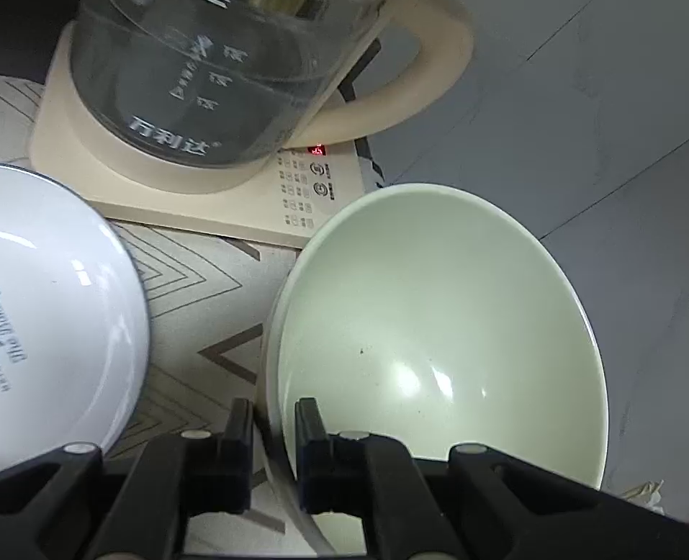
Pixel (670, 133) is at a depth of 65.6 cm.
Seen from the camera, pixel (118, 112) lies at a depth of 23.3 cm.
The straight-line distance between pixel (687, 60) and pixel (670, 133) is 16.4 cm.
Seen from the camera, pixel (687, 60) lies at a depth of 51.1 cm.
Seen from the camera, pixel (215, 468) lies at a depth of 9.9 cm.
